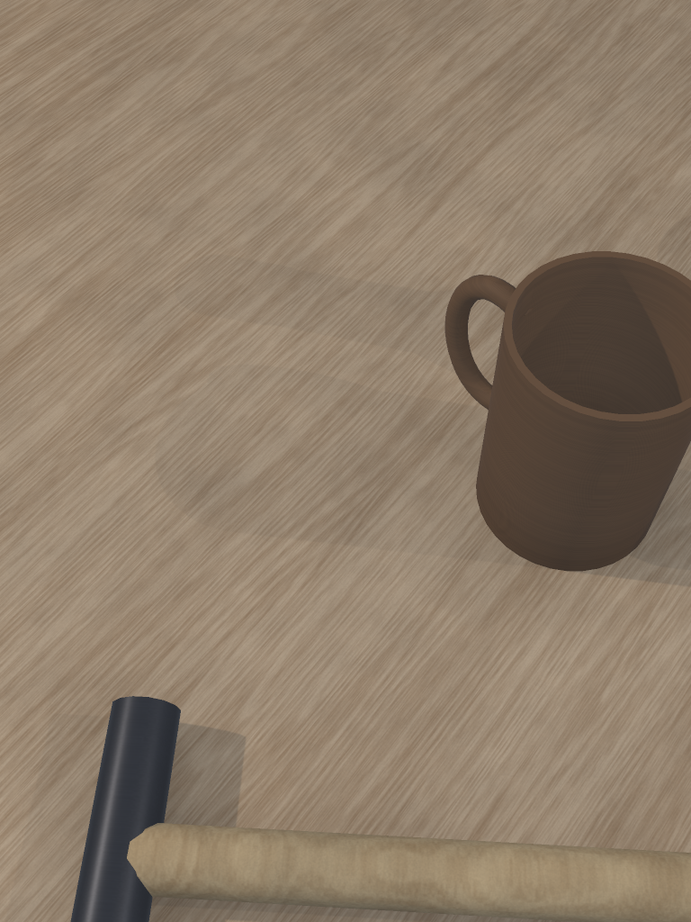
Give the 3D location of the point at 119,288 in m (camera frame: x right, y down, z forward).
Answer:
(-0.119, -0.091, 0.531)

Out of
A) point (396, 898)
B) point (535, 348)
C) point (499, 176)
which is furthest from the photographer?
point (499, 176)

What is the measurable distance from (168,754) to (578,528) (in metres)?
0.182

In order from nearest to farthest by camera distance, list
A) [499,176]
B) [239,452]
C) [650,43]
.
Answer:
[239,452] < [499,176] < [650,43]

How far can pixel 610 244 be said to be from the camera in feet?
1.777

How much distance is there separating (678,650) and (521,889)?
0.412 ft

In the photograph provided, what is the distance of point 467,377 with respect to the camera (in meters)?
0.451

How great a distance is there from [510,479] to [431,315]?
14.1cm

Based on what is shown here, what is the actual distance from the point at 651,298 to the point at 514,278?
143mm

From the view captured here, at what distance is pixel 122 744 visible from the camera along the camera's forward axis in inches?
14.58

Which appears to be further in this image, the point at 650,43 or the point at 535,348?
the point at 650,43

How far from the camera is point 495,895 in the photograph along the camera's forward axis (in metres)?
0.342

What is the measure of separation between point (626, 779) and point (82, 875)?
0.669ft

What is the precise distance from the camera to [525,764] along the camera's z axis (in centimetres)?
38.9

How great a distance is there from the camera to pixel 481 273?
0.532m

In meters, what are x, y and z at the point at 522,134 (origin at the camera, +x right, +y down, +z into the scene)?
(0.104, -0.192, 0.592)

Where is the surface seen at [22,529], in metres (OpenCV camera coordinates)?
(-0.145, 0.031, 0.451)

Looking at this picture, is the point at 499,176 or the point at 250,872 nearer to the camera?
the point at 250,872

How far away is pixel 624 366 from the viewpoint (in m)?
0.430

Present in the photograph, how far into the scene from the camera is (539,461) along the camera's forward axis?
37.9cm

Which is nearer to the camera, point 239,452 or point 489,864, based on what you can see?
point 489,864

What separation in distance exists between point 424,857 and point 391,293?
0.287 metres

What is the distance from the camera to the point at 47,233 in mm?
554
